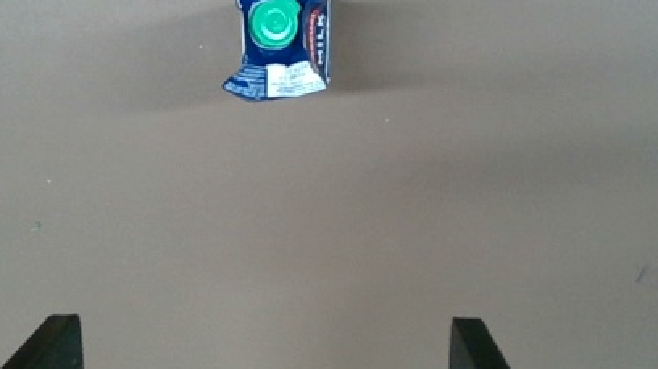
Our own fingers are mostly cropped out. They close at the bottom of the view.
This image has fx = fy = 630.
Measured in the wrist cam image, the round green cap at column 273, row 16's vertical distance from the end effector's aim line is 107 millimetres up.
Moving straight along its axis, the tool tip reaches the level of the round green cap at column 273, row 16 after 250 millimetres.
